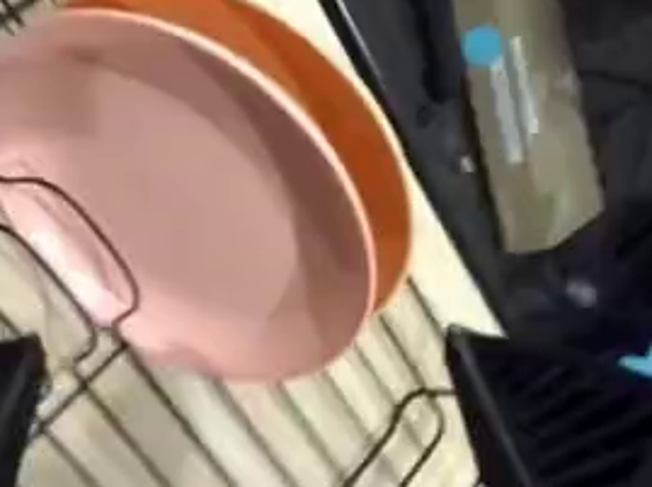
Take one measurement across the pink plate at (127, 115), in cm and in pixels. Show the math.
Physical size ≈ 17.0 cm
Opposite edges: (20, 37), (339, 356)
Size in the image = √((339 - 20)² + (356 - 37)²) = 451 px
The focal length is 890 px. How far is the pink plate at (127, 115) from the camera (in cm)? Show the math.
Depth = focal length × physical size / size in the image = 890 × 17.0 / 451 = 33.5 cm
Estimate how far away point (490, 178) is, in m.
2.045
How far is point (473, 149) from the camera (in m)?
1.985
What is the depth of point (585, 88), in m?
2.176
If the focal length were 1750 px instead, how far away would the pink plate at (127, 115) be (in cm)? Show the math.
Depth = focal length × physical size / size in the image = 1750 × 17.0 / 451 = 66.0 cm
